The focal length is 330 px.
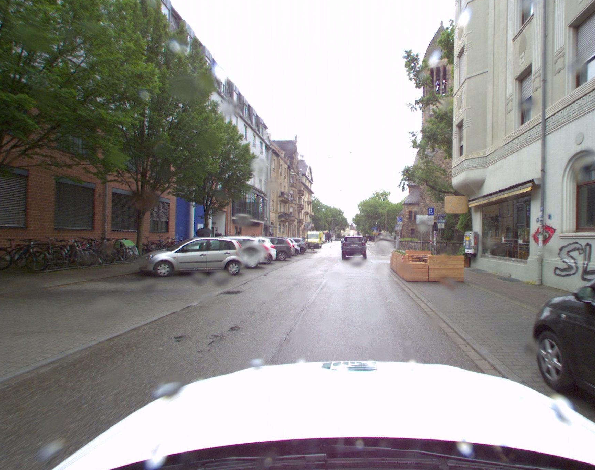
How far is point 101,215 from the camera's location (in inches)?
798

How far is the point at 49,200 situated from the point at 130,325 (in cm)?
1386

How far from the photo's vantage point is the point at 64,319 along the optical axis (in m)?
6.70

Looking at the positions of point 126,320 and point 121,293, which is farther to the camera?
point 121,293

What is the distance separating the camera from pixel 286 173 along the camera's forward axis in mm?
66057

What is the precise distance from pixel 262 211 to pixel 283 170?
16.7 meters

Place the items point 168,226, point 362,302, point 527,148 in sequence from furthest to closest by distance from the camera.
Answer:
point 168,226, point 527,148, point 362,302

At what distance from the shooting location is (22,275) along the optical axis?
11888mm

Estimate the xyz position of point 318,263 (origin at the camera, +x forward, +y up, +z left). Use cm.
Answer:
(2011, -168, -140)

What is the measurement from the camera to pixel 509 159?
1171 cm

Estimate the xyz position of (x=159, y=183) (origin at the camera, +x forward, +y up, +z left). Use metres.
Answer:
(16.86, 2.39, 6.37)

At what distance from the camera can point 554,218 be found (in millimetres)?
8842

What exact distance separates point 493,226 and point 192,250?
1309 cm

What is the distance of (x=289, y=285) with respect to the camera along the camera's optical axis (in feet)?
36.6

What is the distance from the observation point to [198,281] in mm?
12422

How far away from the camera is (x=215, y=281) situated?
12.1 metres

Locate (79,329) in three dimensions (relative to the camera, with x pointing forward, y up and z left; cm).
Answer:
(614, -156, 357)

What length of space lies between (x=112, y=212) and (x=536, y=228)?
21751 mm

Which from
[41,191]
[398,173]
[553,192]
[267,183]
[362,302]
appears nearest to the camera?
[362,302]

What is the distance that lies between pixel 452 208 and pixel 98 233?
19.2 metres

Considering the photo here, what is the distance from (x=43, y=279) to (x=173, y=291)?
4.15 metres

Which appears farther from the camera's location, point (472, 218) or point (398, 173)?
point (398, 173)

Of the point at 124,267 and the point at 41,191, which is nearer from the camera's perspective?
the point at 124,267
